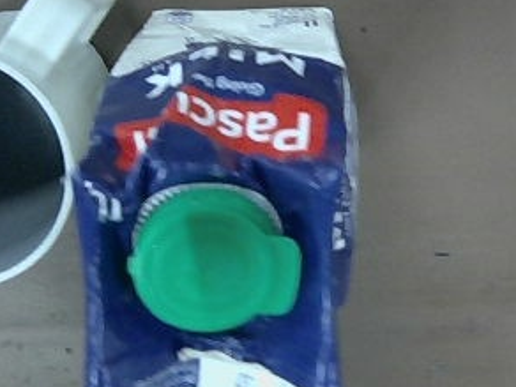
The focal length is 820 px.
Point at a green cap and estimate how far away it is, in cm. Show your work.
Position in the image: (212, 264)
Edges: (131, 258), (299, 258)
Apparent span = 299 − 131 = 168 px
Real span ≈ 3.5 cm
Distance = focal length × real span / apparent span = 820 × 3.5 / 168 = 17.1 cm
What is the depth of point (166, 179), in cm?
17.5
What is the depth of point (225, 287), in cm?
17.1
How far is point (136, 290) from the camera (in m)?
0.179
